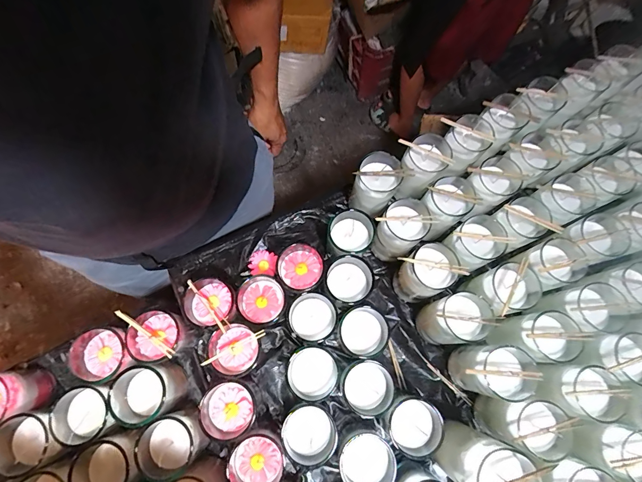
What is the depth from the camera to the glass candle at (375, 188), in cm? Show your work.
Edges: (390, 154), (359, 210)
Actual size across the line of sight: about 10.5 cm
Size in the image = sqrt((390 - 359)^2 + (210 - 154)^2) = 64 px
Focal length: about 340 px
Distance from the camera = focal length * actual size / size in the image = 340 * 10.5 / 64 = 55.8 cm
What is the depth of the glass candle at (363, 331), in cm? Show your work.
Edges: (364, 306), (364, 357)
Actual size across the line of sight: about 7.9 cm
Size in the image = 357 - 306 = 51 px
Distance from the camera = focal length * actual size / size in the image = 340 * 7.9 / 51 = 52.7 cm
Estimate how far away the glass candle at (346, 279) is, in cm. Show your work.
Edges: (349, 255), (349, 303)
Actual size across the line of sight: about 7.5 cm
Size in the image = 303 - 255 = 48 px
Distance from the camera = focal length * actual size / size in the image = 340 * 7.5 / 48 = 53.1 cm
